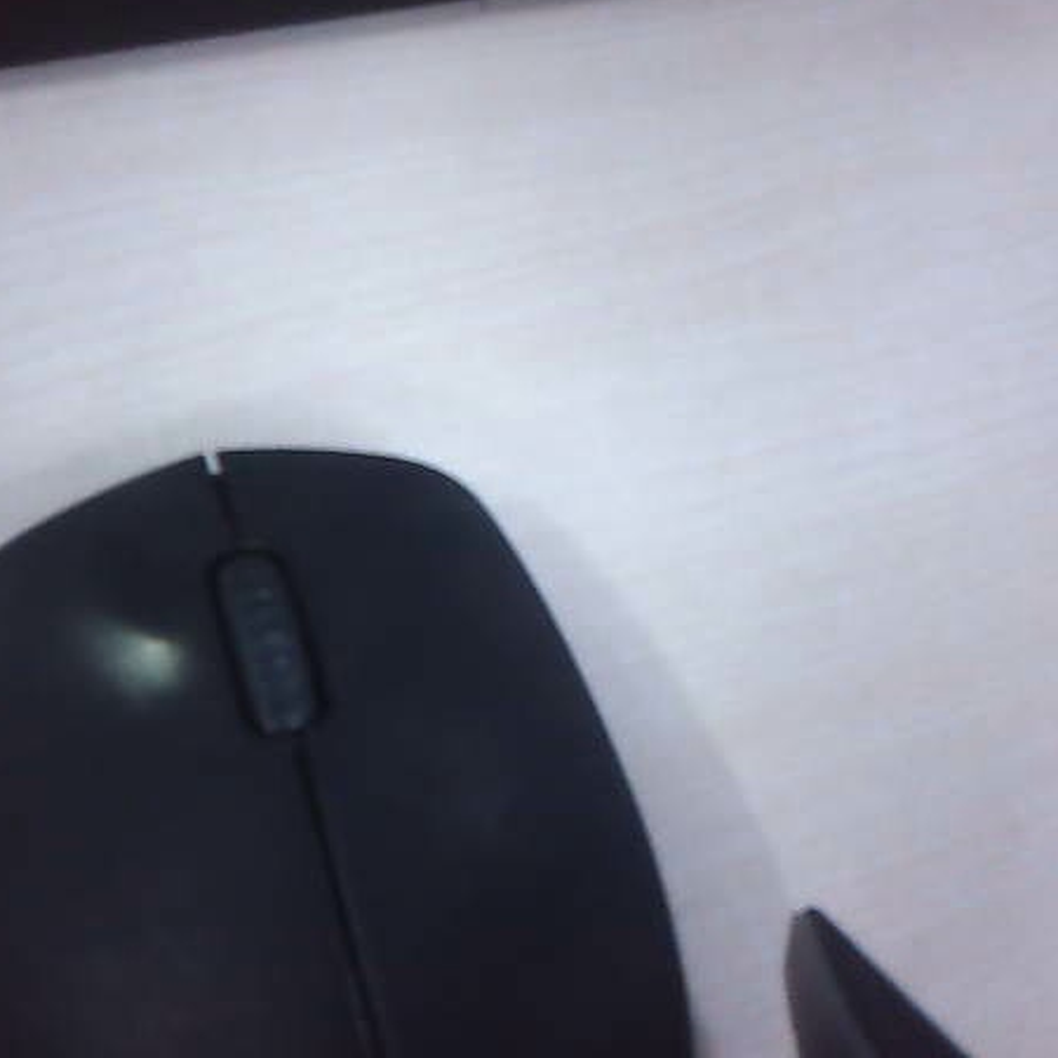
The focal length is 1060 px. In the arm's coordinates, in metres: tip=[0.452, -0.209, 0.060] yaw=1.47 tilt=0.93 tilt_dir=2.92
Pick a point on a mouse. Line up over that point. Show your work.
Mouse: pixel (299, 802)
Spot straight below the gripper: (376, 924)
Offset right in the image ~ -0.008 m
Offset up in the image ~ 0.009 m
Image right, in the arm's axes = (cos(yaw), sin(yaw)) = (cos(1.47), sin(1.47)) = (0.101, 0.995)
Image up, in the arm's axes = (-sin(yaw), cos(yaw)) = (-0.995, 0.101)
Move = offset right * image right + offset up * image up = -0.008 * (0.101, 0.995) + 0.009 * (-0.995, 0.101) = (-0.010, -0.007) m
Goal = tip + move = (0.452, -0.209) + (-0.010, -0.007) = (0.442, -0.216) m
Distance to move = sqrt((-0.010)**2 + (-0.007)**2) = 0.012 m
Lined up before the move (within 0.02 m)? 0.012 < 0.02, so yes
